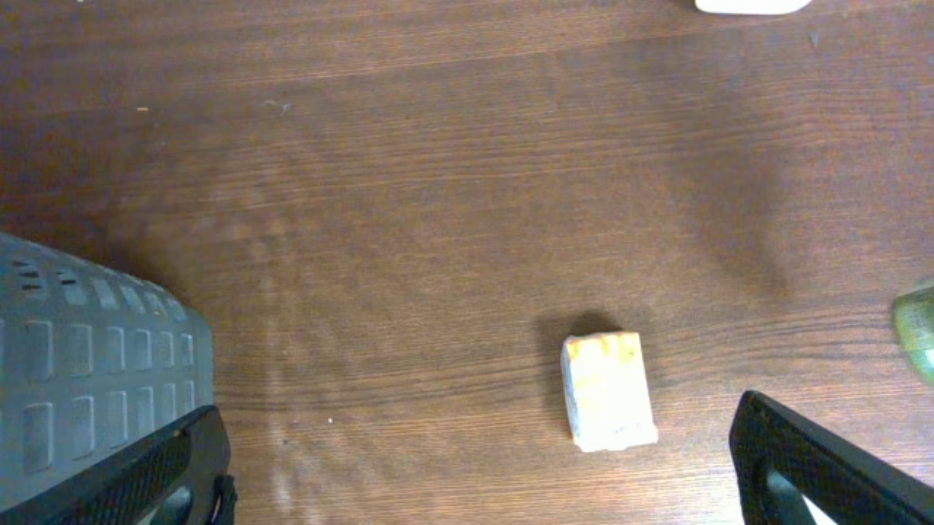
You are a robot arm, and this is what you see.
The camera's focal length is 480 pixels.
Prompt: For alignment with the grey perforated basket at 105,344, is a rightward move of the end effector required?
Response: no

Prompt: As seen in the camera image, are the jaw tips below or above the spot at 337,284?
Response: below

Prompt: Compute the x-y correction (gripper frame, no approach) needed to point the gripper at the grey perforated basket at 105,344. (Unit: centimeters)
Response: 18.5 cm left; 7.1 cm down

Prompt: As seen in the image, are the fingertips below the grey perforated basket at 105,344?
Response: yes

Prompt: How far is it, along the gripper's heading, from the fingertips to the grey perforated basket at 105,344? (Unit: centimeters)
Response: 12.6 cm

